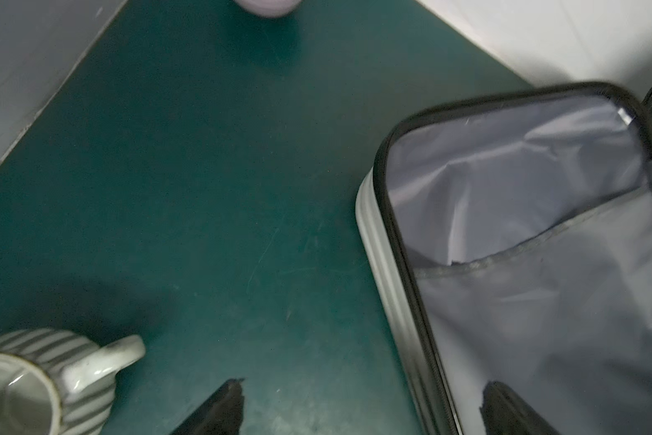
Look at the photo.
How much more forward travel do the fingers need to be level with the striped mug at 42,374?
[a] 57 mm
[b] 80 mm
a
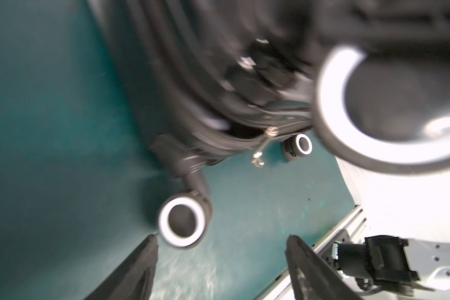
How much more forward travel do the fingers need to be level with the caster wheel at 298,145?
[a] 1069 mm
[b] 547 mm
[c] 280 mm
c
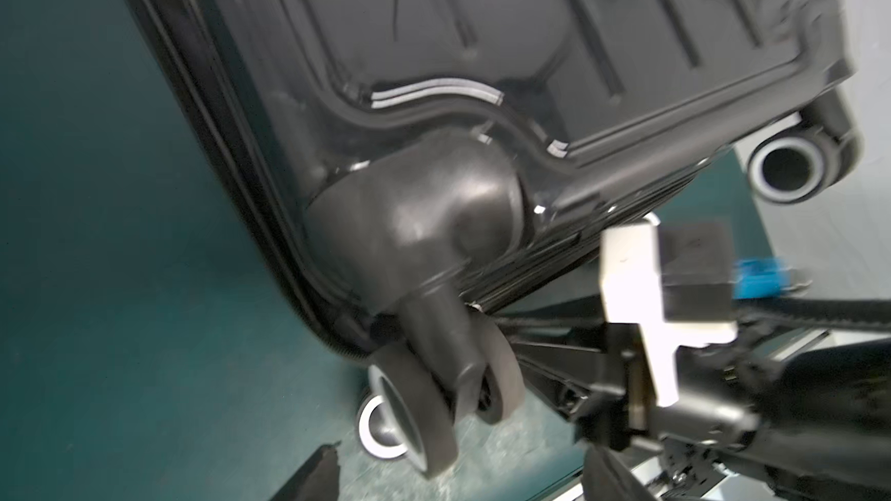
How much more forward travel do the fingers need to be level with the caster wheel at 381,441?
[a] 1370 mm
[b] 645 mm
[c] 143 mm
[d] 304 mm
c
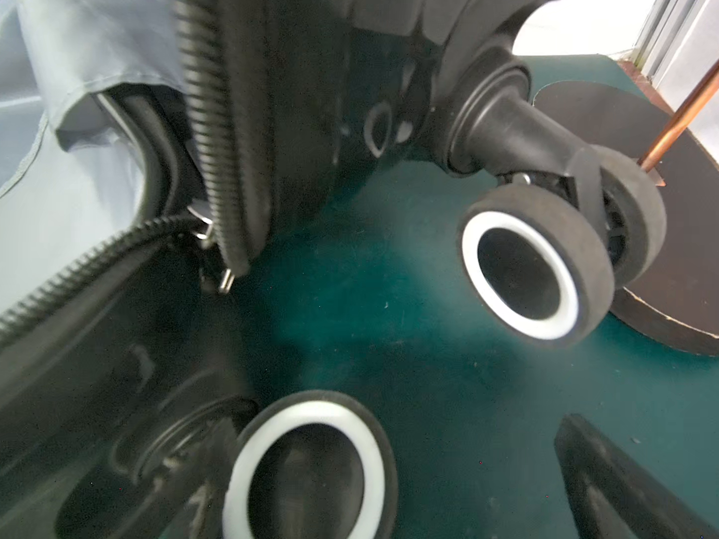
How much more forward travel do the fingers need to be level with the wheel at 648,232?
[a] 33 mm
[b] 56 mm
a
